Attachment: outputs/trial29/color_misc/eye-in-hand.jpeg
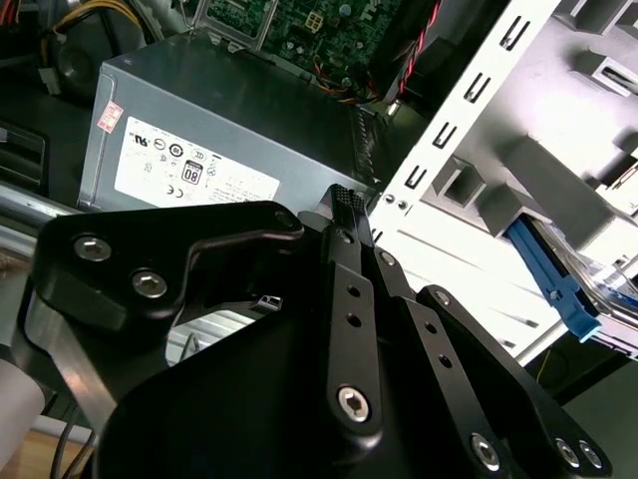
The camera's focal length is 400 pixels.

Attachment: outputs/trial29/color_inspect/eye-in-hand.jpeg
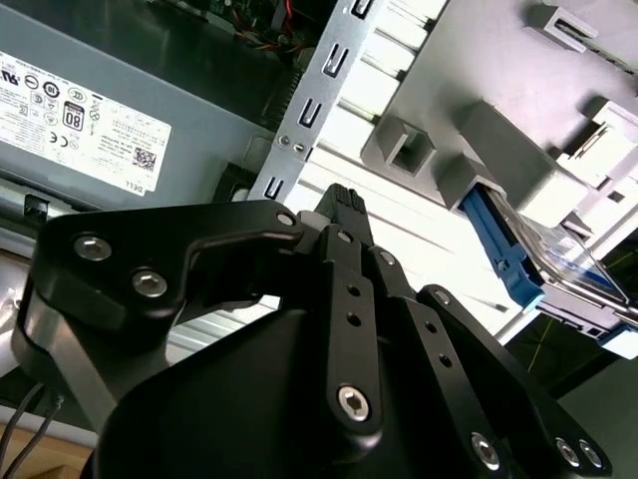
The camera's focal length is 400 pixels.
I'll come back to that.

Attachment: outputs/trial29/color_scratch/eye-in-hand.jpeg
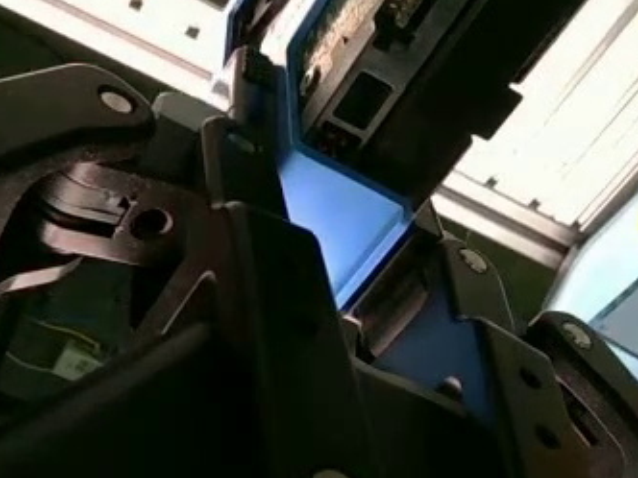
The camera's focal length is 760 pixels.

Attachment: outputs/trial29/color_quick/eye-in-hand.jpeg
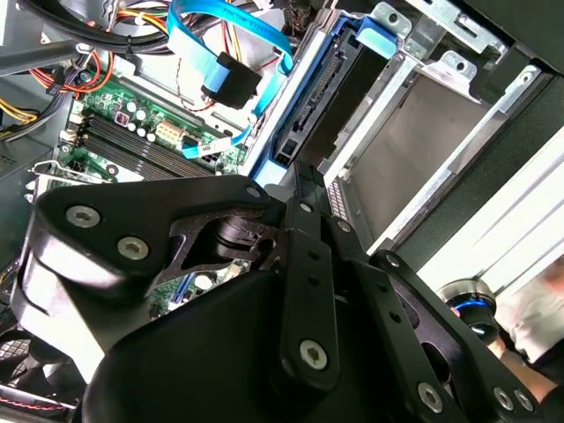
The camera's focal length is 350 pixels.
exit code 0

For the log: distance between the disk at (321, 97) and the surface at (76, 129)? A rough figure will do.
23 centimeters
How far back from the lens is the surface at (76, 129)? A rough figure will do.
29 centimeters.
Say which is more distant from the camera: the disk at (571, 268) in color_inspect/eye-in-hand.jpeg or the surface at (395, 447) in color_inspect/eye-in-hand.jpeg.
The disk at (571, 268) in color_inspect/eye-in-hand.jpeg is farther.
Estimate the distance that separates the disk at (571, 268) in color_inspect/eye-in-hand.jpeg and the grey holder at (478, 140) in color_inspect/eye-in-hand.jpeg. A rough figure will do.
Around 11 centimeters, point to point.
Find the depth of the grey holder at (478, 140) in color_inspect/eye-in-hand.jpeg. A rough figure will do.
About 30 centimeters from the camera.
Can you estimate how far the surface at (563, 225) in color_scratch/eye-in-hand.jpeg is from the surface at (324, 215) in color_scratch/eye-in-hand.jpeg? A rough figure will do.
Somewhere around 49 centimeters.
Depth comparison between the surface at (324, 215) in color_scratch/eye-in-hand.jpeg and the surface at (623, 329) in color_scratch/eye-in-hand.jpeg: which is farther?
The surface at (623, 329) in color_scratch/eye-in-hand.jpeg lies farther out.
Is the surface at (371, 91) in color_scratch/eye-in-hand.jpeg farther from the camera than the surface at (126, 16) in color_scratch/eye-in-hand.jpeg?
No
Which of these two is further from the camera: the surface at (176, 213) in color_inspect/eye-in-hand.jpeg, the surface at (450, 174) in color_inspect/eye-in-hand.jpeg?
The surface at (450, 174) in color_inspect/eye-in-hand.jpeg, by depth.
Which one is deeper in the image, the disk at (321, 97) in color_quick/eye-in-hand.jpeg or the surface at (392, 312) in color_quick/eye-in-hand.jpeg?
The disk at (321, 97) in color_quick/eye-in-hand.jpeg lies farther out.
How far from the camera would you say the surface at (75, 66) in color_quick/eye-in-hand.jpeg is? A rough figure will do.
Approximately 27 centimeters.
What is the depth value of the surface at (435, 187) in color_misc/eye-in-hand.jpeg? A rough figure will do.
I'd say 34 centimeters.
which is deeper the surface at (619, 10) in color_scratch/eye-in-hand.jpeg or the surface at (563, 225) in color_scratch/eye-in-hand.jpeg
The surface at (563, 225) in color_scratch/eye-in-hand.jpeg is farther.
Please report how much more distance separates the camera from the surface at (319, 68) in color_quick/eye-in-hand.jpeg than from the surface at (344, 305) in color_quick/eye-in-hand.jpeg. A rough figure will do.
My estimate is 6 centimeters.
